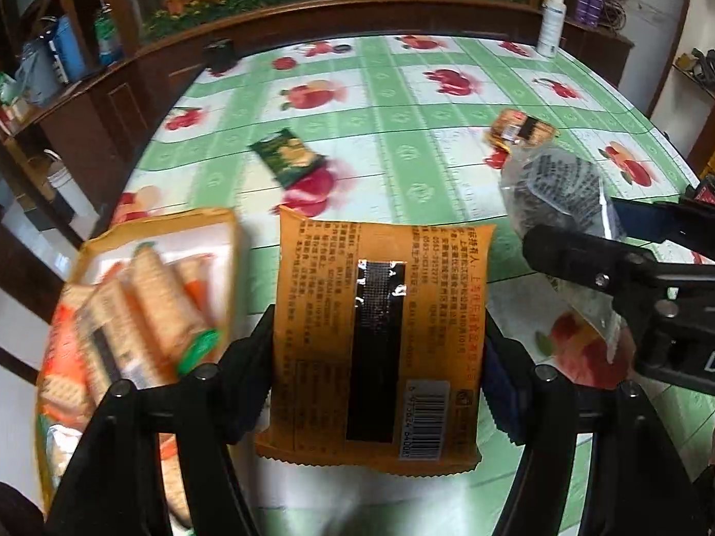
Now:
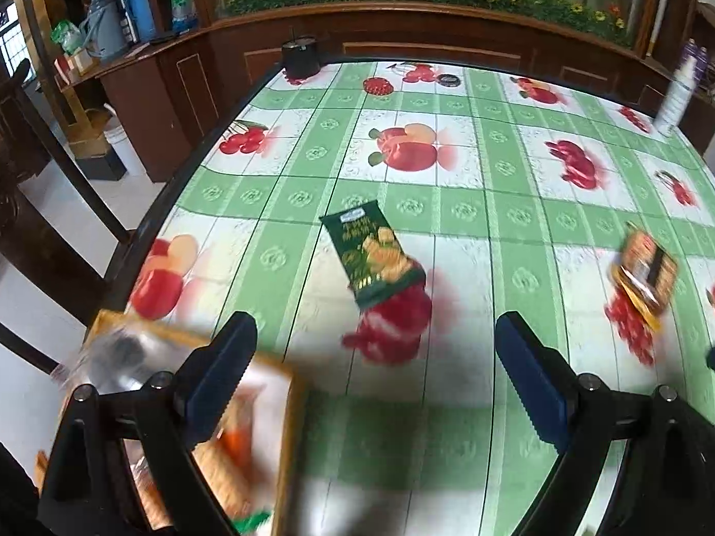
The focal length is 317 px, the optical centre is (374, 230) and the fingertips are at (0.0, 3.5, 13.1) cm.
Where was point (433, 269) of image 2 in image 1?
[335, 158]
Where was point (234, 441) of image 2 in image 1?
[195, 288]
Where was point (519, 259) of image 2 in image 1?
[401, 141]
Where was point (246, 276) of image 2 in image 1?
[196, 196]
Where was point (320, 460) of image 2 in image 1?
[263, 296]
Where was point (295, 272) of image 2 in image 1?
[233, 182]
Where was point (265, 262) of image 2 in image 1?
[210, 183]
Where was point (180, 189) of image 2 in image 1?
[137, 159]
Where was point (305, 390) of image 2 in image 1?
[246, 247]
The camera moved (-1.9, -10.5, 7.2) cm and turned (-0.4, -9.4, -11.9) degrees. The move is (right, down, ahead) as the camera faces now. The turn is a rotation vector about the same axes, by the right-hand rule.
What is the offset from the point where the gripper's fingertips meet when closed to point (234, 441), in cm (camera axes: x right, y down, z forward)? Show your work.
In image 1: (195, 288)
Lens distortion: too large to triangulate
Estimated depth ≈ 13.9 cm
Right of the camera ≈ -8.1 cm
Down from the camera ≈ 12.2 cm
From the fingertips = (right, down, depth) − fingertips = (-8.1, 12.2, 13.9) − (0.0, 3.5, 13.1) = (-8.1, 8.7, 0.8) cm
Between the fingers? no
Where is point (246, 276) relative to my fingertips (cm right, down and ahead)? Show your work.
In image 1: (196, 196)
Lens distortion: too large to triangulate
Estimated depth ≈ 23.2 cm
Right of the camera ≈ -10.1 cm
Down from the camera ≈ 3.6 cm
From the fingertips = (right, down, depth) − fingertips = (-10.1, 3.6, 23.2) − (0.0, 3.5, 13.1) = (-10.1, 0.1, 10.1) cm
Between the fingers? no
